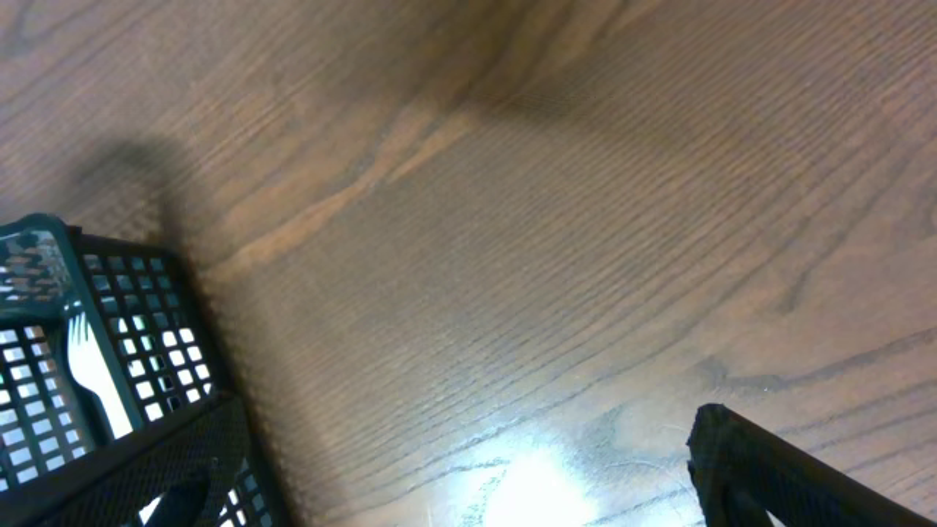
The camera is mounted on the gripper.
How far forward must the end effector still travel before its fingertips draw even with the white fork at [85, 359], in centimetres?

About 18.8 centimetres, forward only.

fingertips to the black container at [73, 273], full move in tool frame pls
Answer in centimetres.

Go 19.5 centimetres to the left, 3.1 centimetres down and 13.7 centimetres forward.

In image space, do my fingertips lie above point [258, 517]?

Yes.

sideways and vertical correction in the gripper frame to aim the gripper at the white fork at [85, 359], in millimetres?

To line the gripper up with the white fork at [85, 359] in its own frame, it should move 257 millimetres to the left and 121 millimetres down.

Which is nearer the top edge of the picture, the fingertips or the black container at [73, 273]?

The black container at [73, 273] is nearer the top of the picture than the fingertips.

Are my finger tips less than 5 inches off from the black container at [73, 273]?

no

